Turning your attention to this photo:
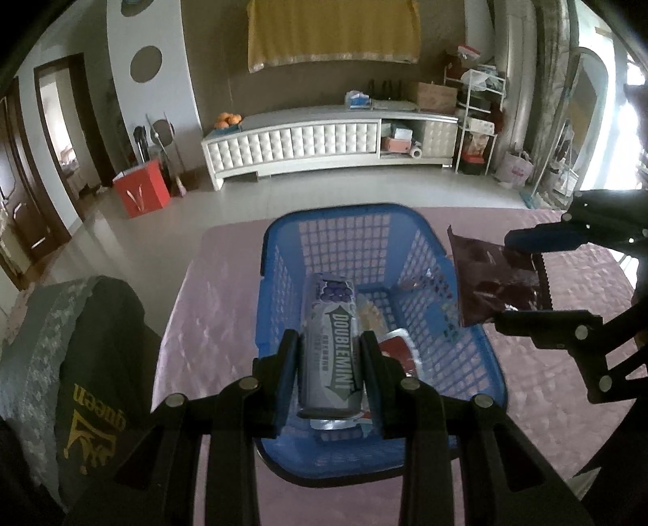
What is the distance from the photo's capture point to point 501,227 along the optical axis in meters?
0.441

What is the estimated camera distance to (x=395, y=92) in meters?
1.399

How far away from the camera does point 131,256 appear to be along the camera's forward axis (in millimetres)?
1160

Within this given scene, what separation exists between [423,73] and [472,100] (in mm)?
437

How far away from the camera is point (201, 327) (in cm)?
32.4

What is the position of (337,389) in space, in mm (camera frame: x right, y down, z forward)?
(4, 46, 90)

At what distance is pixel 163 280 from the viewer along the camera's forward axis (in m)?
1.023

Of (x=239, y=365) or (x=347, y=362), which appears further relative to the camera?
(x=239, y=365)

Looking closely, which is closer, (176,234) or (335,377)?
(335,377)

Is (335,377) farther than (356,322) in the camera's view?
No

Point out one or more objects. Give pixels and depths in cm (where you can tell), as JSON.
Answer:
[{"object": "grey Doublemint gum pack", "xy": [330, 344], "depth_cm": 10.7}, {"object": "red box", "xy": [141, 190], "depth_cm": 129.9}, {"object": "pink tablecloth", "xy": [567, 364]}, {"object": "white cabinet", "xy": [324, 138], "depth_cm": 136.7}, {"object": "blue plastic basket", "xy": [417, 259], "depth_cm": 26.8}]

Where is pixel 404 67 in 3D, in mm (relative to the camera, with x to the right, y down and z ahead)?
(543, -1461, 1259)

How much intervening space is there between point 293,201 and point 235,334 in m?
1.146

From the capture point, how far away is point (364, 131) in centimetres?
135.7

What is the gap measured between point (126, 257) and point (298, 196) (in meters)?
1.151

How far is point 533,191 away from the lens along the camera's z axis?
4.332ft

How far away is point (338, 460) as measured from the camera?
0.131 metres

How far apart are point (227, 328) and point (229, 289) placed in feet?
0.241
